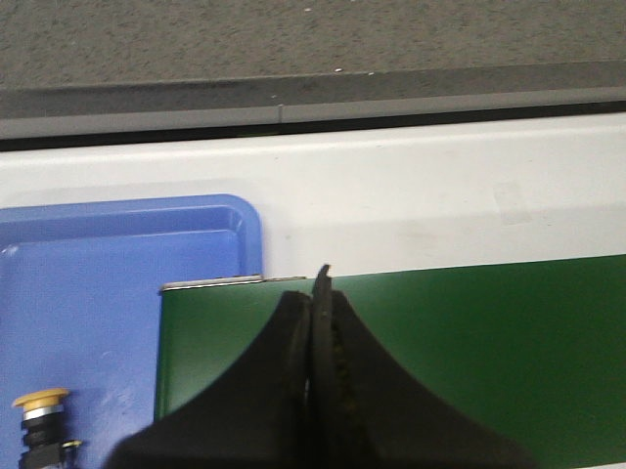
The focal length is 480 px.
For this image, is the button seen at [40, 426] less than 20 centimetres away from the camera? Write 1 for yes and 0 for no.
0
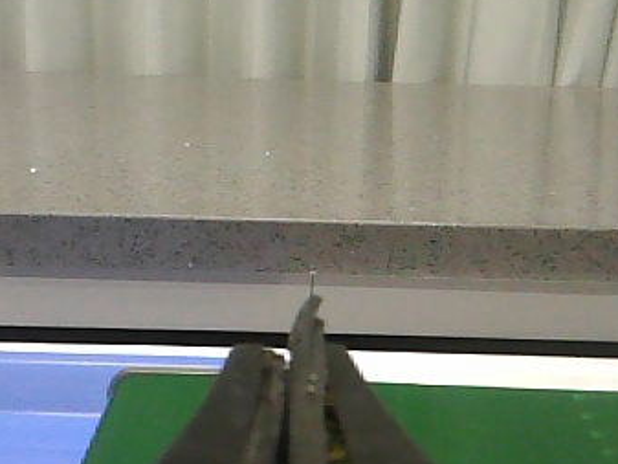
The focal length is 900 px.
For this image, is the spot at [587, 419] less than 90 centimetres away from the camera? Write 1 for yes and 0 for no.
1
